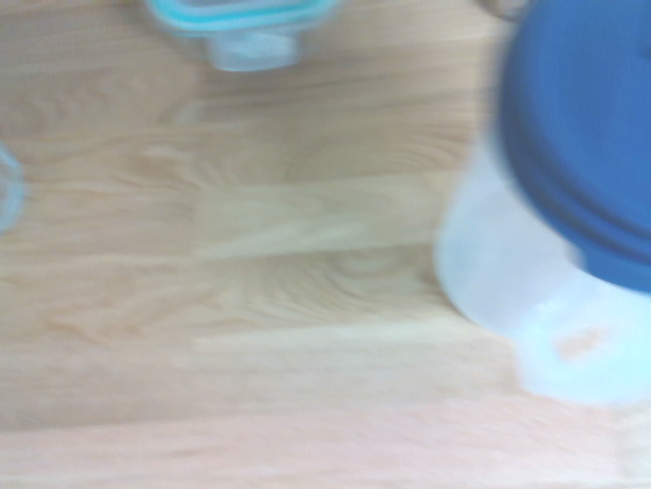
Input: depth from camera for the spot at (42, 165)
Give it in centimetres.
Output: 41.8 cm
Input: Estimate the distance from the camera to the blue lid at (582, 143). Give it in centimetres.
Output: 18.0 cm
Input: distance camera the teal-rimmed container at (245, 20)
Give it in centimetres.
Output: 37.4 cm
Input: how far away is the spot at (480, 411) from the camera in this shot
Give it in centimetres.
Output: 36.7 cm
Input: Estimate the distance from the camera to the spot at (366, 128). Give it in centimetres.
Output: 42.1 cm
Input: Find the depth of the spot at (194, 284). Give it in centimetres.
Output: 39.3 cm
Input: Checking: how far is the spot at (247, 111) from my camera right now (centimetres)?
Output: 42.6 cm
